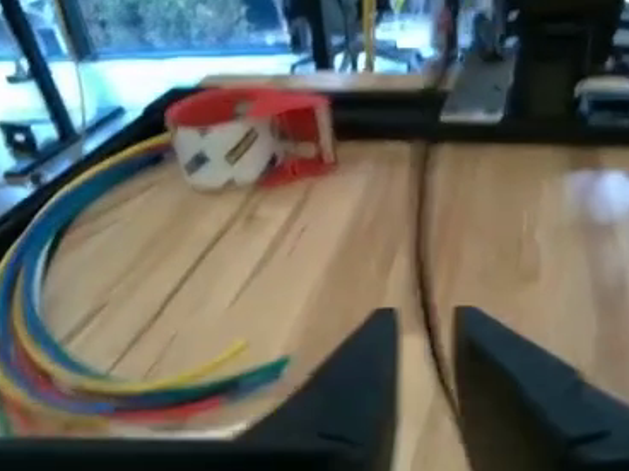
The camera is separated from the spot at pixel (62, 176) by 19 in.
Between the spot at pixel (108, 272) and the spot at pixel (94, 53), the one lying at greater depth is the spot at pixel (94, 53).
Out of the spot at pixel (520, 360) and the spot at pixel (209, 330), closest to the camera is the spot at pixel (520, 360).
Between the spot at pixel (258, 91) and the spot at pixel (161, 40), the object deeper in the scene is the spot at pixel (161, 40).
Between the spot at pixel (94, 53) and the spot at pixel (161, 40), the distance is 21 in.
